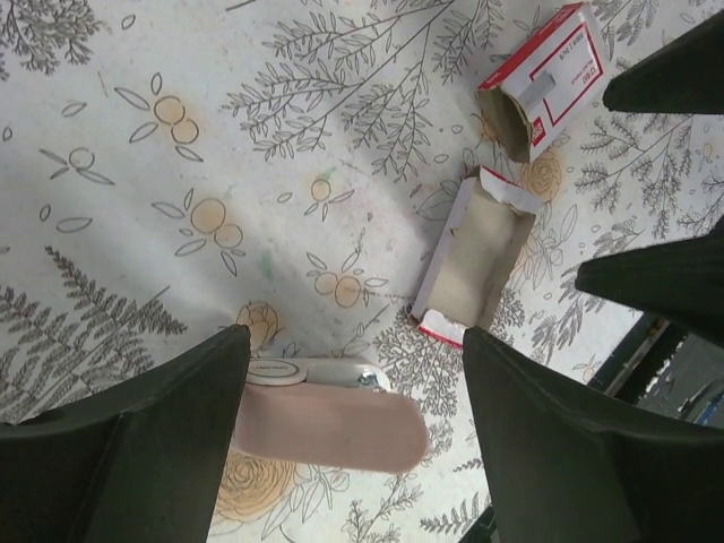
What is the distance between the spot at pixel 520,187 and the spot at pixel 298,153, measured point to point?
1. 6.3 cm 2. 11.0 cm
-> 2. 11.0 cm
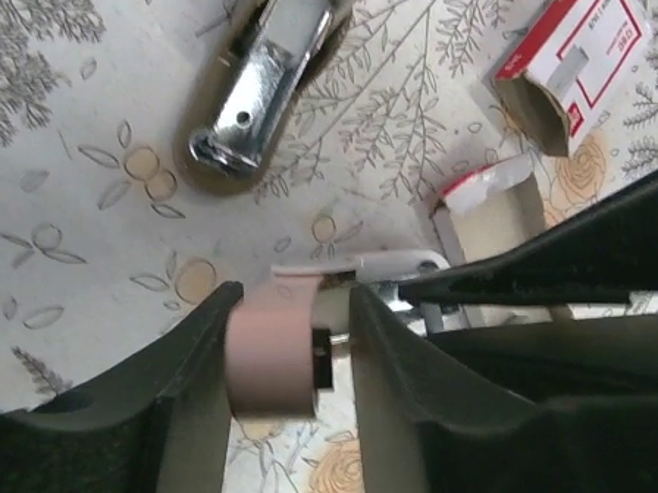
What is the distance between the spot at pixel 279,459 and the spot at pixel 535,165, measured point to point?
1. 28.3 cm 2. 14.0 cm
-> 2. 14.0 cm
